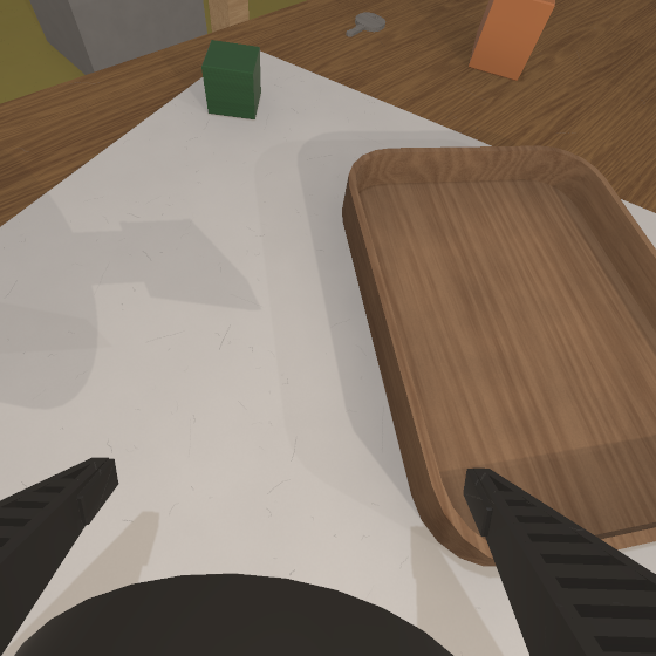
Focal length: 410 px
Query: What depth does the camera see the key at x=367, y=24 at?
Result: 35.7 cm
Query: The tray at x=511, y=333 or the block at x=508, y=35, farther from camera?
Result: The block
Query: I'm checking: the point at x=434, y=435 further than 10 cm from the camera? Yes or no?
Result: Yes
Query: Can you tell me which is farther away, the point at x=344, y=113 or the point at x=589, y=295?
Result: The point at x=344, y=113
